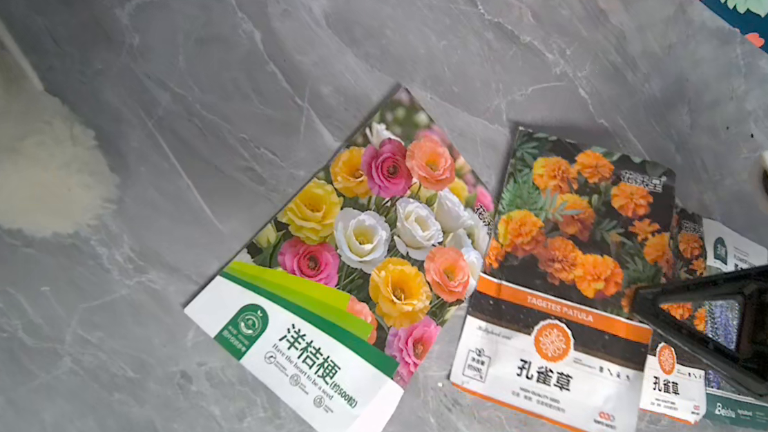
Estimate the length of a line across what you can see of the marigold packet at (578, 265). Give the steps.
Actual size ~ 18.7 cm
Opposite edges: (539, 417), (609, 152)
Size in pixels = sqrt((609 - 539)**2 + (417 - 152)**2) = 274 px
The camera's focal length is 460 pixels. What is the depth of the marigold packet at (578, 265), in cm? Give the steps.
Depth = focal length * actual size / size in pixels = 460 * 18.7 / 274 = 31.4 cm
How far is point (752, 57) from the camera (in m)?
0.541
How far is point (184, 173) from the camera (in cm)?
22.9
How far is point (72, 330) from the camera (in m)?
0.199
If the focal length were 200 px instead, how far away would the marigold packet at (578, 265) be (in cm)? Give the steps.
Depth = focal length * actual size / size in pixels = 200 * 18.7 / 274 = 13.6 cm
